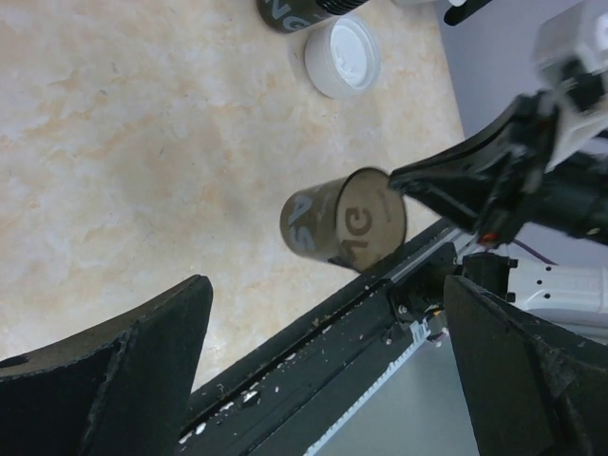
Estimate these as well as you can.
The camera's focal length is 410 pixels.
Query: how far left-right is the white sip lid at (342, 54) relative to the hand
[millimeters] Roughly is fine. Digits only. Positive means right.
Result: 21
Query: Distance of the white sip lid at (342, 54) from the lens in millimeters? Roughly is fine. Digits only.
Result: 511
